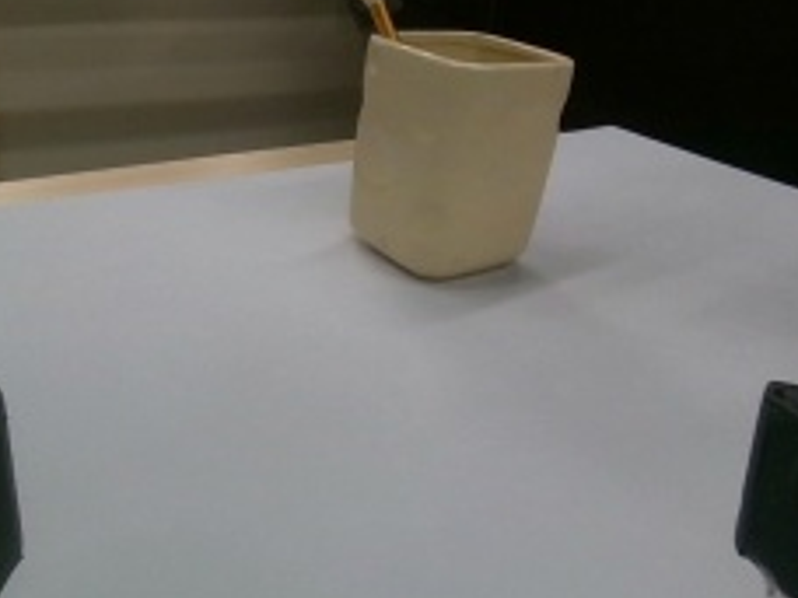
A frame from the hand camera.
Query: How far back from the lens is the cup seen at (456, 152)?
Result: 35.7 centimetres
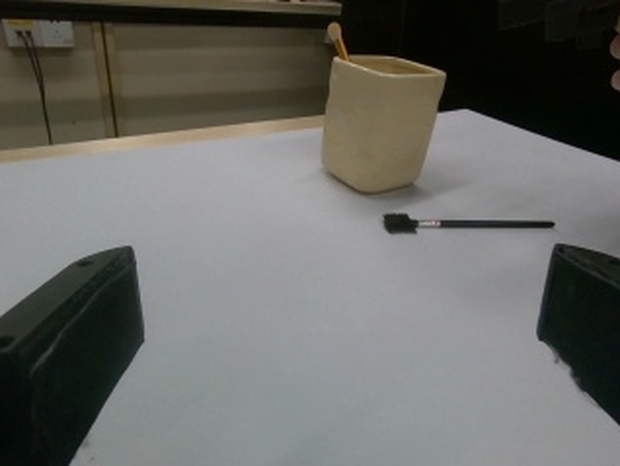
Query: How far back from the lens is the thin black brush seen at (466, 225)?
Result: 36.4 centimetres
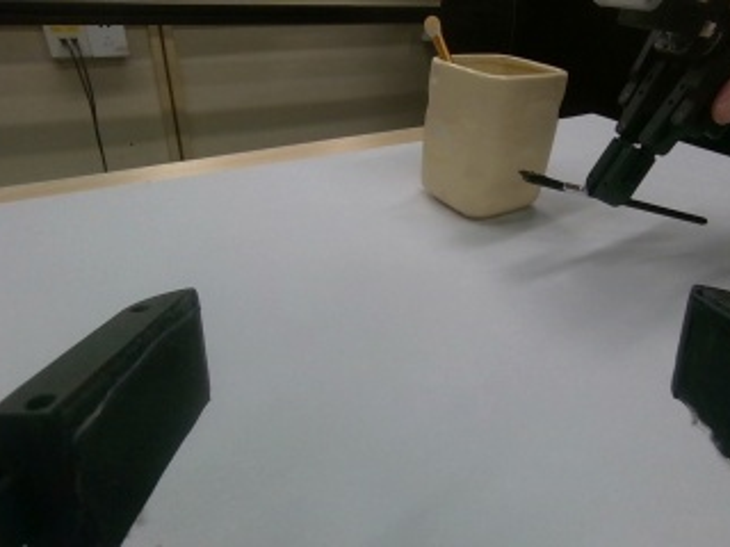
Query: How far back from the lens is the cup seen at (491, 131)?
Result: 35.0 centimetres
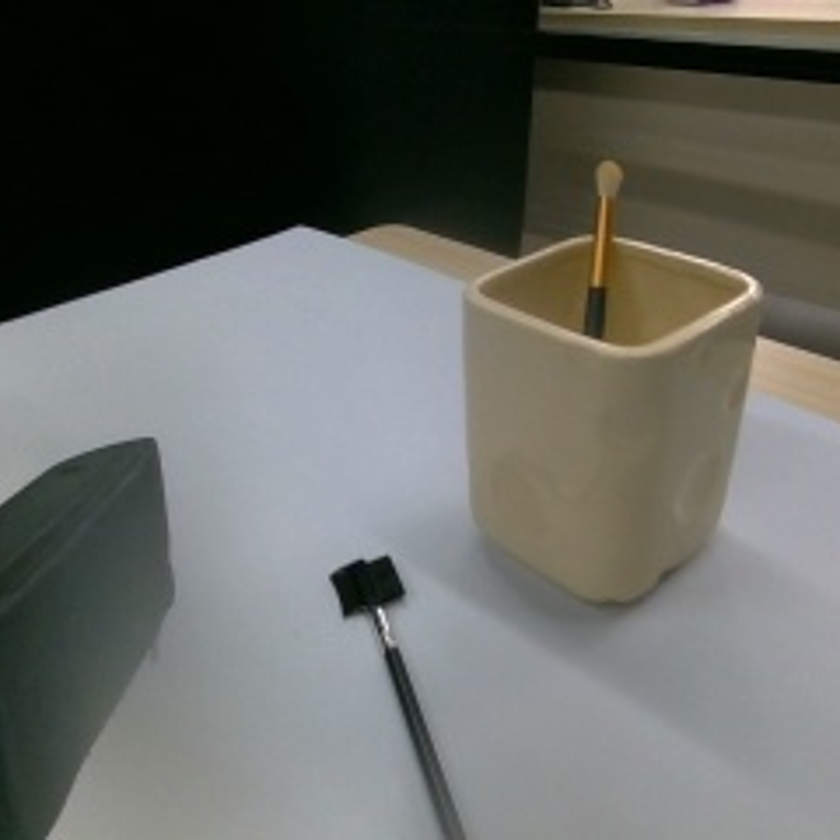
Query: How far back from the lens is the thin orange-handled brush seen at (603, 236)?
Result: 29.4 centimetres
